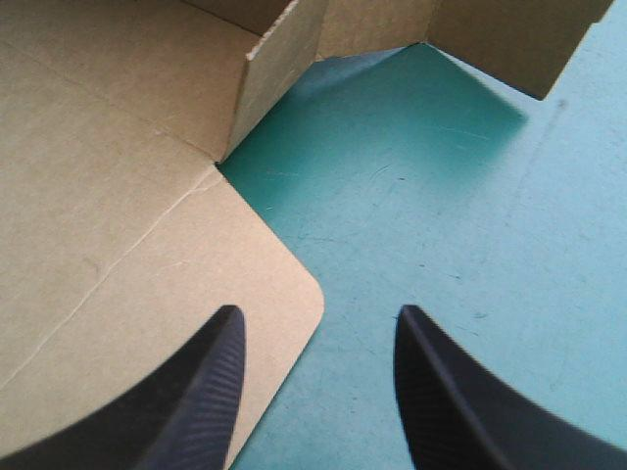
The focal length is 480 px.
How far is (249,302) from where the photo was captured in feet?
0.803

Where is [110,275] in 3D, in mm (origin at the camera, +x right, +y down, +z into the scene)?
(-101, 32, 244)

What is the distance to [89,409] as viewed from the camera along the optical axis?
211 millimetres

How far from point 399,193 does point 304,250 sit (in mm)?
71

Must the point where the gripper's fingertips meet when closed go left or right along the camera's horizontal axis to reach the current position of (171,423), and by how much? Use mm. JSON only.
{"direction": "left", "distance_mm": 22}

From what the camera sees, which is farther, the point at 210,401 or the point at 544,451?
the point at 210,401

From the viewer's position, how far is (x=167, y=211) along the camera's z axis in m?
0.267

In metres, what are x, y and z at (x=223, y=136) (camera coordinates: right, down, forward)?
(-0.055, -0.047, 0.299)

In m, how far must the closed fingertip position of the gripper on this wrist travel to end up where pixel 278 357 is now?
0.117

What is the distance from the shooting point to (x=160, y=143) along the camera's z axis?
0.291 metres

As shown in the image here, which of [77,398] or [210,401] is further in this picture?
[77,398]

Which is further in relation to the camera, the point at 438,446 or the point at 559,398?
the point at 559,398

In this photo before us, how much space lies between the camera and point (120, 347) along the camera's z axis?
8.91 inches

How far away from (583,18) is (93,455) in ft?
1.089

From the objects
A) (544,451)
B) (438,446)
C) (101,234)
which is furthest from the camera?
(101,234)

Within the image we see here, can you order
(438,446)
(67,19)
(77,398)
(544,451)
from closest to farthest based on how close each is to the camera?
(544,451)
(438,446)
(77,398)
(67,19)

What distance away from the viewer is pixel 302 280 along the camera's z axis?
0.255m

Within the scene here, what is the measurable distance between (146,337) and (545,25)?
0.976 feet

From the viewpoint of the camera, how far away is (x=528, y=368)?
0.801ft

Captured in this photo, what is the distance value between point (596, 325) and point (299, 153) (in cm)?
19.1

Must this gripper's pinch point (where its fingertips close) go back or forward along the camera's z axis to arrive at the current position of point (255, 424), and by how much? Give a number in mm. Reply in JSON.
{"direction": "forward", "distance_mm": 94}

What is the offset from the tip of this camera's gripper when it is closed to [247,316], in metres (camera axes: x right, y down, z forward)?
(-0.034, 0.020, 0.118)

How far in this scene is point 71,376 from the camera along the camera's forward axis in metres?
0.217

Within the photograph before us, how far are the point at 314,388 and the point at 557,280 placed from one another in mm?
150

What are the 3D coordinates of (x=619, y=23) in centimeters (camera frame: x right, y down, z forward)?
(25.9, -16.0, 41.1)

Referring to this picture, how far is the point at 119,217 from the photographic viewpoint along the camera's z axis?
0.261 m
